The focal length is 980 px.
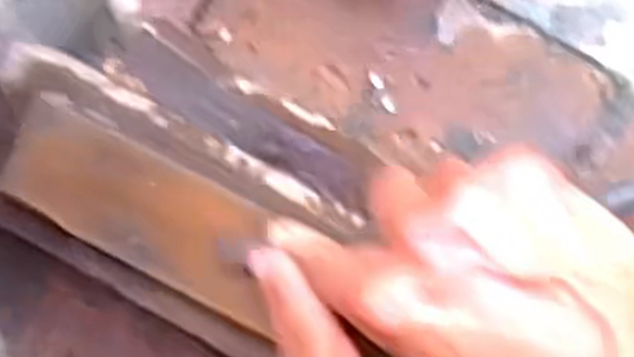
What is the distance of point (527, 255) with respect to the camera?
323 mm

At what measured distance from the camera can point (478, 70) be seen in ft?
1.80

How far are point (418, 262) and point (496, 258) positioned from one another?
2.6 cm

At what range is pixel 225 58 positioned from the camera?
559 millimetres

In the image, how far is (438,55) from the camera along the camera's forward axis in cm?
54.8

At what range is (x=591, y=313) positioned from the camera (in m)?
0.31

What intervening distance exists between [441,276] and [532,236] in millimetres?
33

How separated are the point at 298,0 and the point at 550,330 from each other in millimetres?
291

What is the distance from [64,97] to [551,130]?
26.7cm

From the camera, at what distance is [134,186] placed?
1.449ft

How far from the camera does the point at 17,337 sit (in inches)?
23.19

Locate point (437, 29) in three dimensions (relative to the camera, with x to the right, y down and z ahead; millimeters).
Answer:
(68, -84, 547)

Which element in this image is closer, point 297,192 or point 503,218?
point 503,218

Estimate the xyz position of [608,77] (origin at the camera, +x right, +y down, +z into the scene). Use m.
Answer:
(0.164, -0.057, 0.546)

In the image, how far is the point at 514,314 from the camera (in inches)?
12.60

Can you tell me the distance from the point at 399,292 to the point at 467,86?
24.7 cm

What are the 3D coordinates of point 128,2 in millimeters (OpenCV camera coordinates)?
(-108, -102, 559)

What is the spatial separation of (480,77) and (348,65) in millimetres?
75

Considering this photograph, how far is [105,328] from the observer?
0.58 metres
